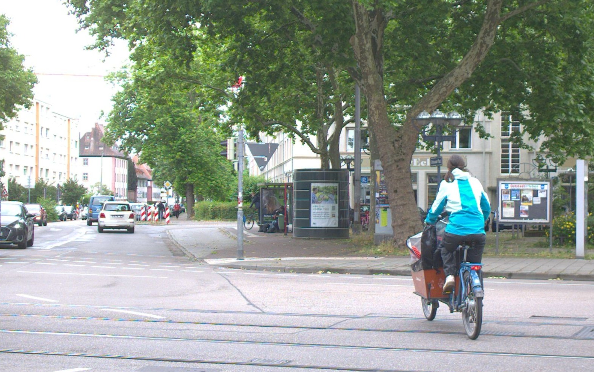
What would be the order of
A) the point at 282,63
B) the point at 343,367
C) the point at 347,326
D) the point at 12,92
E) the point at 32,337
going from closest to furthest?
the point at 343,367 → the point at 32,337 → the point at 347,326 → the point at 282,63 → the point at 12,92

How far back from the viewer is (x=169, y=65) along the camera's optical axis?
55476 mm

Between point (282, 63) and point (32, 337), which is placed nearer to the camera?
point (32, 337)

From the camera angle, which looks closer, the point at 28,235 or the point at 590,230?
the point at 590,230

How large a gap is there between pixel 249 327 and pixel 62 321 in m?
2.07

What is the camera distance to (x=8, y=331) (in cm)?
1286

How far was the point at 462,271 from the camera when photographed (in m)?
12.6

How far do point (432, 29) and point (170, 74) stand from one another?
17.1 metres

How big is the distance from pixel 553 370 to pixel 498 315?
15.6 ft

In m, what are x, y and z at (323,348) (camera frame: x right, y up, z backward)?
(0.24, -1.46, -11.61)

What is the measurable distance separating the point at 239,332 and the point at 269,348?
1.34m

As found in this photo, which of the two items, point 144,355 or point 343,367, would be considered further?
point 144,355

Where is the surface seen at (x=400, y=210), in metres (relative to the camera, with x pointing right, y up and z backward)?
(3.31, -0.77, -41.04)

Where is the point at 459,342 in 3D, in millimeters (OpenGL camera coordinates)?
(1539, -1471, -12200)

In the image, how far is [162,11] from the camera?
40370mm

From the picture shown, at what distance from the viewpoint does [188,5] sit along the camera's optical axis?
37474 millimetres

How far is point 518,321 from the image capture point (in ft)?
47.4

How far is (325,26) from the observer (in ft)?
153

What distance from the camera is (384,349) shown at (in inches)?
456

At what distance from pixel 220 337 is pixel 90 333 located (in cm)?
132

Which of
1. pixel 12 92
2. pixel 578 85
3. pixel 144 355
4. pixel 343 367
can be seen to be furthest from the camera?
pixel 12 92

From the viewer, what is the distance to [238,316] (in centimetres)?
1457

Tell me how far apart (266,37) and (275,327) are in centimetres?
3809
